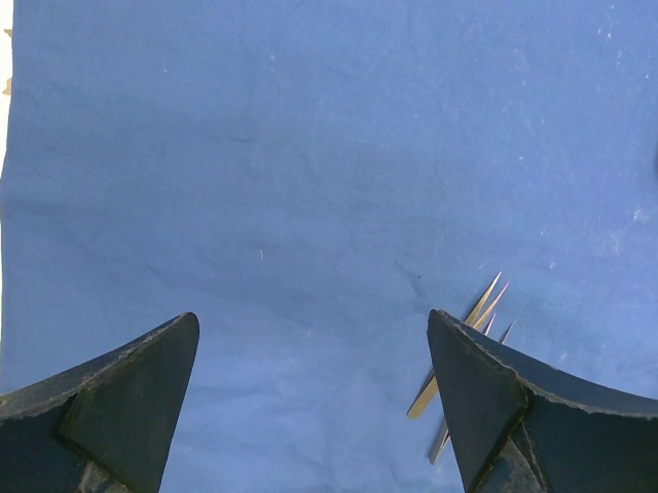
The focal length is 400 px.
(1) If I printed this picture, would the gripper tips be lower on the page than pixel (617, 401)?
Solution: No.
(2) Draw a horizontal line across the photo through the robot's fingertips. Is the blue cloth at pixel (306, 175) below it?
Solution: No.
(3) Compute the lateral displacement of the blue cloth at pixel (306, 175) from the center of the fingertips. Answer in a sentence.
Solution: The side offset from the fingertips to the blue cloth works out to 0.8 cm left.
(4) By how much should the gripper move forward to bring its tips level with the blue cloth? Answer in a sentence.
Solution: The approach-axis offset between the TCP and the blue cloth is 11.3 cm.
